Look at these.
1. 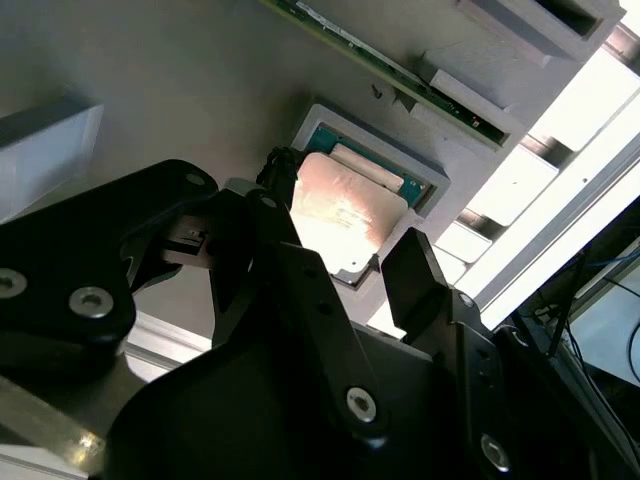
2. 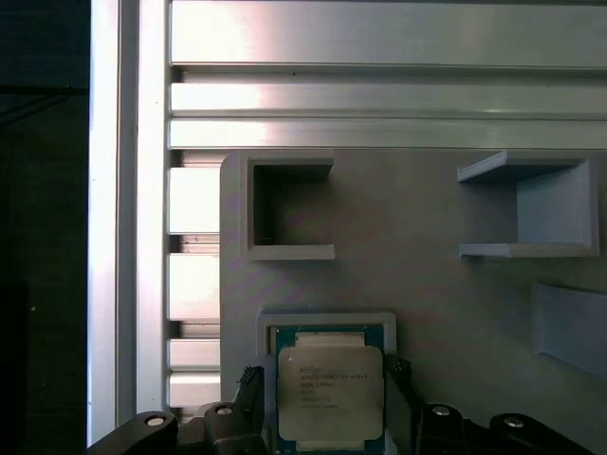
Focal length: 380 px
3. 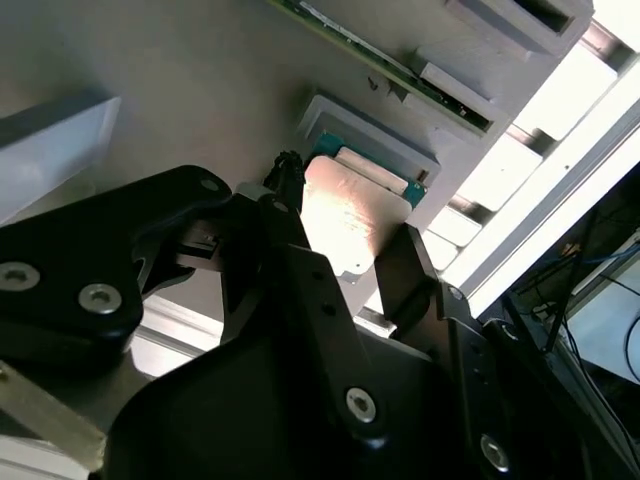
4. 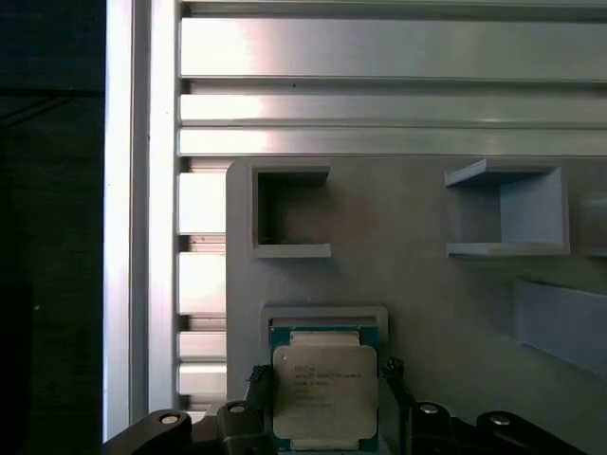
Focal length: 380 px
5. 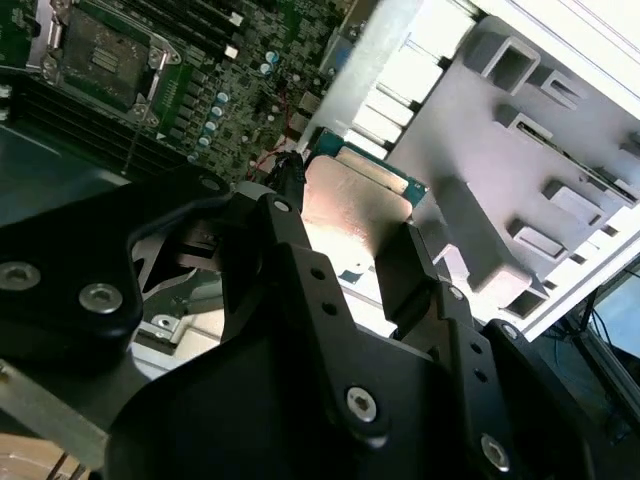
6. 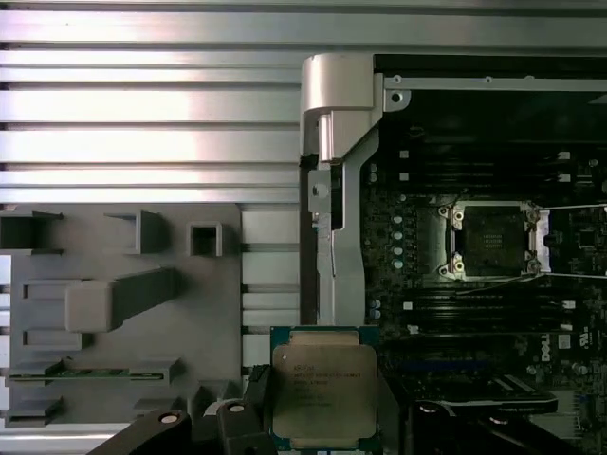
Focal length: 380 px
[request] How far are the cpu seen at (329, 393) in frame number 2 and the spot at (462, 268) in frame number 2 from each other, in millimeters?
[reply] about 80 millimetres
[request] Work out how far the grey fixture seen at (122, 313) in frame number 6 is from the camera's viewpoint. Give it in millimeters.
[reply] about 236 millimetres
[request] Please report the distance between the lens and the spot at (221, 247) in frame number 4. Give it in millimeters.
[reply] about 190 millimetres
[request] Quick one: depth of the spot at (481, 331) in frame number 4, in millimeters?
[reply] about 183 millimetres
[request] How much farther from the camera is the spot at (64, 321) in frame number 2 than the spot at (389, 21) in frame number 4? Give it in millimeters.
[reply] 803 millimetres
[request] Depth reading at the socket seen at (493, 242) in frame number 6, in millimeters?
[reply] about 349 millimetres
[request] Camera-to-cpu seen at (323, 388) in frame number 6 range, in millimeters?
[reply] about 152 millimetres
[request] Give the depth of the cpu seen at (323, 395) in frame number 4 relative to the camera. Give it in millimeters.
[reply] about 151 millimetres
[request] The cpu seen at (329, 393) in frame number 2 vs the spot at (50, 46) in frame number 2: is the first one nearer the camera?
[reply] yes
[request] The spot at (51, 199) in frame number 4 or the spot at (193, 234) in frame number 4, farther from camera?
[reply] the spot at (51, 199) in frame number 4
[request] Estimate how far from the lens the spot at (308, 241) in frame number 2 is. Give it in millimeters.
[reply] about 170 millimetres
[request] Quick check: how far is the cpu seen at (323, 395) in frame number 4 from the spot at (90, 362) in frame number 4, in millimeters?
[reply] about 1071 millimetres
